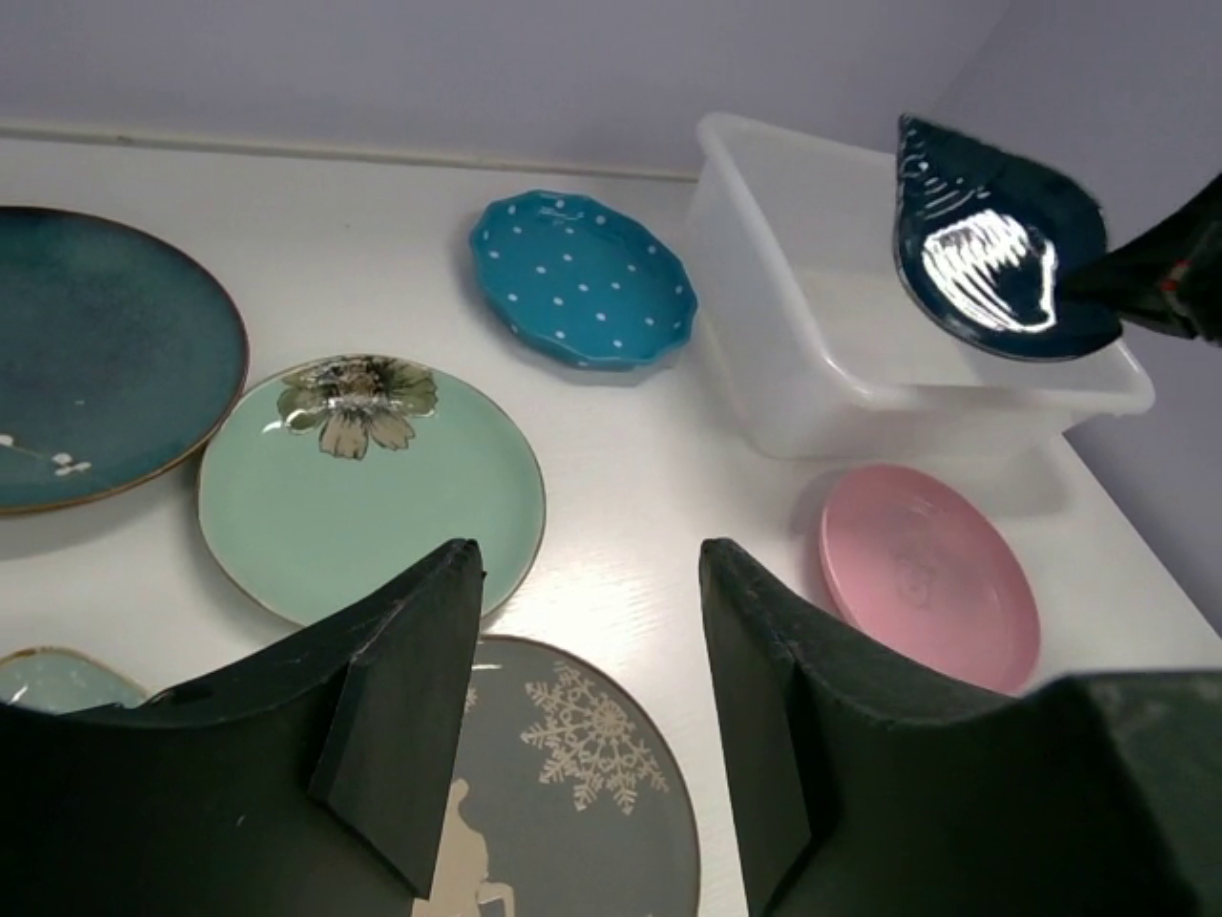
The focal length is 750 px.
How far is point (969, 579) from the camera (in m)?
0.610
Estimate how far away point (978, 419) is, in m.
0.586
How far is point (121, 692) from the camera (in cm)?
34.5
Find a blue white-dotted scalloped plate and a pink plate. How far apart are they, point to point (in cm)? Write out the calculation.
Blue white-dotted scalloped plate: pixel (575, 276), depth ~ 63.5 cm
Pink plate: pixel (919, 572), depth ~ 59.4 cm
Offset in the image plane ~ 37.0 cm
Depth offset = 63.5 - 59.4 = 4.1 cm
Straight-line distance = sqrt(offset in the image plane**2 + depth offset**2) = sqrt(37.0**2 + 4.1**2) = 37.2 cm
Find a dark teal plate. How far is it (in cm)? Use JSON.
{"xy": [125, 352], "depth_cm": 43.2}
